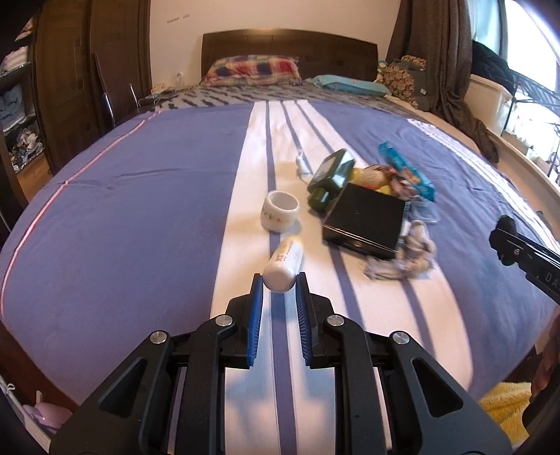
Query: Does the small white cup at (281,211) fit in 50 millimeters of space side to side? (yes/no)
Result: yes
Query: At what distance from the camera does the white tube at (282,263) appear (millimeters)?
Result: ~123 millimeters
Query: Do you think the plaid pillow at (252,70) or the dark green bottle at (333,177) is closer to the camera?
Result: the dark green bottle
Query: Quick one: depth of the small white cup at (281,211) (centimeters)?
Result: ~18.0 centimeters
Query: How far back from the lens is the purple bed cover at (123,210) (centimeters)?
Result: ~22.2 centimeters
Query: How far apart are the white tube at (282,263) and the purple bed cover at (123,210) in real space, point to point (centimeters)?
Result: ~23.0 centimeters
